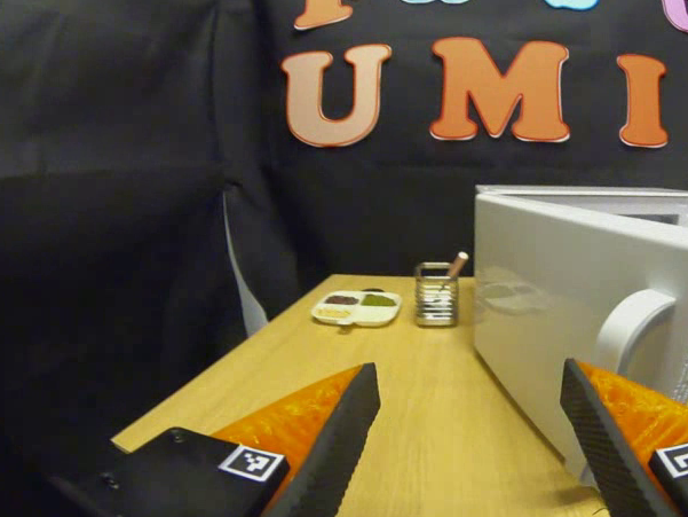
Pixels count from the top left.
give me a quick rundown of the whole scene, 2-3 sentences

A light wooden table sits in front of black fabric with large colourful letters on it. A white divided dish with food-like contents and a metal wire holder are toward the far end of the table, and a grey-white appliance with its door ajar is on the right. Two gripper fingers with orange inner parts show at the bottom.

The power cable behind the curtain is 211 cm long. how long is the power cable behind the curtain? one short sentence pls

The power cable is 211 cm long.

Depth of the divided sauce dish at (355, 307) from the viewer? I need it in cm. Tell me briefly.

Maybe 71.4 cm.

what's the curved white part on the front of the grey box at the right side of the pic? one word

handle

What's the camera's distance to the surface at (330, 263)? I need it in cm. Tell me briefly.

110.7 cm or so.

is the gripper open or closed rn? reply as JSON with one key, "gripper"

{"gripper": "open"}

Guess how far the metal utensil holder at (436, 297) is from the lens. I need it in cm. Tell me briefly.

Somewhere near 63.8 cm.

